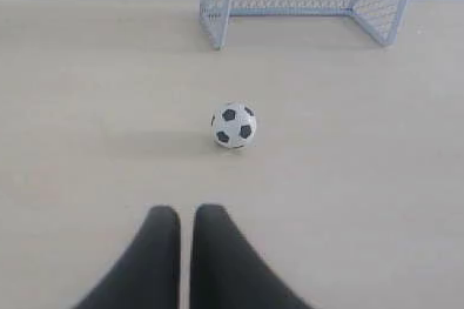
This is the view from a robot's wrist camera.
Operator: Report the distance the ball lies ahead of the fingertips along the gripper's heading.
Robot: Only counting the approach direction, the ball is forward of the fingertip plane by 30.2 cm.
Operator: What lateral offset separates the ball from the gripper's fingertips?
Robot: Centering the tool tip on the ball calls for a sideways translation of 3.3 cm to the right.
